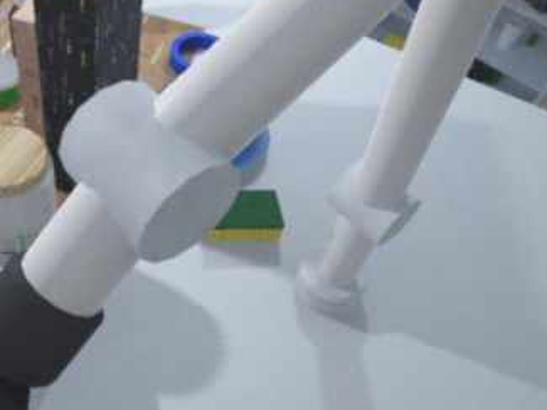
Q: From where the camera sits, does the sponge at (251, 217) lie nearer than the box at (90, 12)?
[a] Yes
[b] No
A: [b]
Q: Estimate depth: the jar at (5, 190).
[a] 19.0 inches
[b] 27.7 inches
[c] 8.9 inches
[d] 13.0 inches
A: [a]
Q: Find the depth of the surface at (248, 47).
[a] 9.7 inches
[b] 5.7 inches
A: [a]
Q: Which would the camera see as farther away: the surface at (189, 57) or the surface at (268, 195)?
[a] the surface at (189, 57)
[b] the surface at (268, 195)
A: [a]
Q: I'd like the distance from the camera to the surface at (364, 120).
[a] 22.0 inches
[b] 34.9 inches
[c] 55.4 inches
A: [b]
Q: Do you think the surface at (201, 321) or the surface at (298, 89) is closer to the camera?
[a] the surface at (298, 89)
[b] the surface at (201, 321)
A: [a]
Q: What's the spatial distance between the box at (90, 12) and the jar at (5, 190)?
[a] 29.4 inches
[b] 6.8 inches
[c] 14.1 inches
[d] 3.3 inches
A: [b]
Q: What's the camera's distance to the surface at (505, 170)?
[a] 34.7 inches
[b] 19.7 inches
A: [a]
